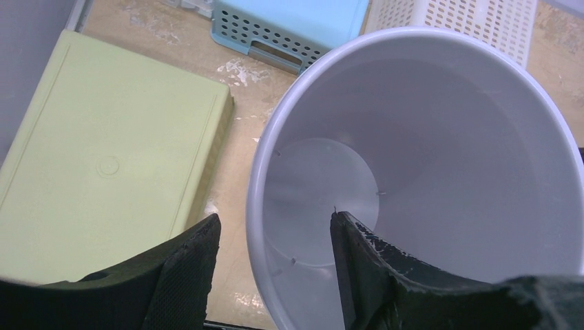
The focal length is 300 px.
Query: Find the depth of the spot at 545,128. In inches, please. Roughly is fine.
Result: The spot at 545,128 lies at roughly 9 in from the camera.
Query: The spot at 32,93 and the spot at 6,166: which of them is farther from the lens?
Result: Of the spot at 32,93 and the spot at 6,166, the more distant from the viewpoint is the spot at 32,93.
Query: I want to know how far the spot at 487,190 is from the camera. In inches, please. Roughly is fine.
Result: The spot at 487,190 is at a depth of 11 in.
